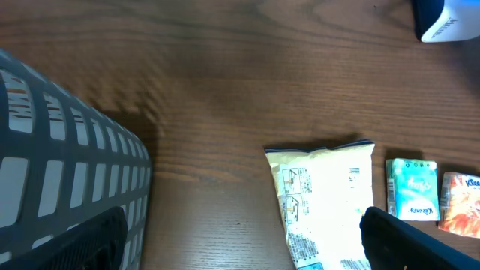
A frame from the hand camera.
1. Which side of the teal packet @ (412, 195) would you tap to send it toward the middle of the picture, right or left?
Right.
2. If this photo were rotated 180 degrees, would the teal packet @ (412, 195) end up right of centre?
No.
